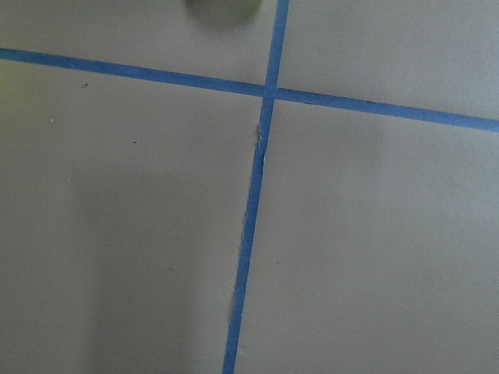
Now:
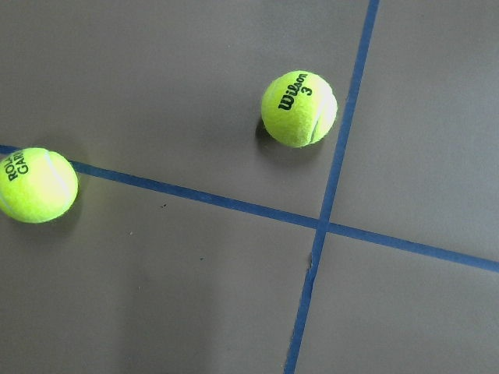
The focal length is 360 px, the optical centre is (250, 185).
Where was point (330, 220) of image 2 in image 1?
[277, 86]
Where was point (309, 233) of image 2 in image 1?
[254, 102]
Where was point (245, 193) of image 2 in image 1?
[177, 63]
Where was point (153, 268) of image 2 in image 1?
[81, 157]
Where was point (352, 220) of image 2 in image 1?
[303, 83]
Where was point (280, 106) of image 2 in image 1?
out of view
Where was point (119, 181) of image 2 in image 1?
[31, 61]
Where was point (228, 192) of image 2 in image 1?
[157, 63]
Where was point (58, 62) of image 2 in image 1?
out of view
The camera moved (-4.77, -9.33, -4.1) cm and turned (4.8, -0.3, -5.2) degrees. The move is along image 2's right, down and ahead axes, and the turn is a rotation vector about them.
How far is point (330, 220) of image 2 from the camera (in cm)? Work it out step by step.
Match in image 1: (277, 86)
Lens distortion: small
Without the rotation = (277, 86) rotated by (-4.8, 0.3, 5.2) degrees = (286, 121)
Shift in y = 121 - 220 = -99 px
Pixels from centre = 121 - 185 = -64 px
Depth = (focal length · move down - pixels from centre · move ahead) / shift = (360 · (-9.33) - (-64) · (-4.1)) / (-99) = (-3358.8 - 262.4) / (-99) = -3621.2 / (-99) = 36.6 cm
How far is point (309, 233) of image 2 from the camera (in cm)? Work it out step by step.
Match in image 1: (254, 102)
Lens distortion: small
Without the rotation = (254, 102) rotated by (-4.8, 0.3, 5.2) degrees = (262, 134)
Shift in y = 134 - 233 = -99 px
Pixels from centre = 134 - 185 = -51 px
Depth = (focal length · move down - pixels from centre · move ahead) / shift = (360 · (-9.33) - (-51) · (-4.1)) / (-99) = (-3358.8 - 209.1) / (-99) = -3567.9 / (-99) = 36.0 cm
